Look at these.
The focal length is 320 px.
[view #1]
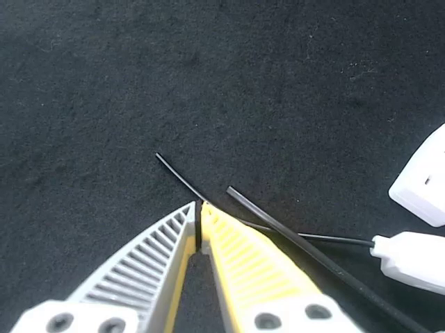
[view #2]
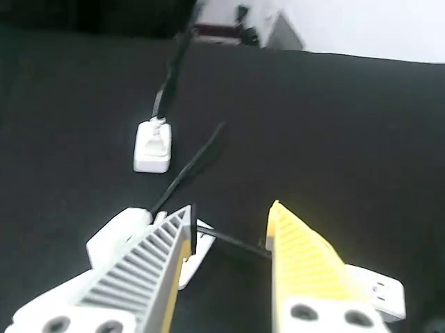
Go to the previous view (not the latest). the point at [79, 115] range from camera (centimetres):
21.0
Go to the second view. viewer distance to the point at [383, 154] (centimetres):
37.3
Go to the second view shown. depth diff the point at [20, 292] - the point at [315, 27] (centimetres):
-66.8
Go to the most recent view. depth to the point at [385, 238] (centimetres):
30.1
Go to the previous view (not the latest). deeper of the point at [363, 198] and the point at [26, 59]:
point at [26, 59]
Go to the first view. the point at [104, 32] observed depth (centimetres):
23.5
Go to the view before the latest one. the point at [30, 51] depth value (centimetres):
23.4
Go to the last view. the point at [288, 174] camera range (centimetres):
32.7
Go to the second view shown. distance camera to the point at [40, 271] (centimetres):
22.8
